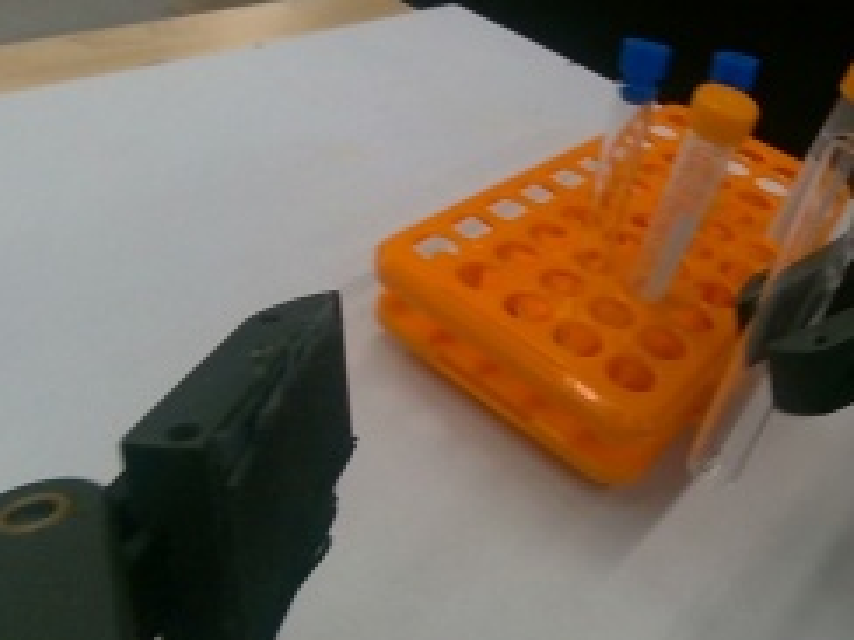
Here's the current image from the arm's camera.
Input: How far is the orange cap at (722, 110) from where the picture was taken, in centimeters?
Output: The orange cap at (722, 110) sits about 23.5 cm away.
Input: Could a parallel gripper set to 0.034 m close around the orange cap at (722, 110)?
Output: yep
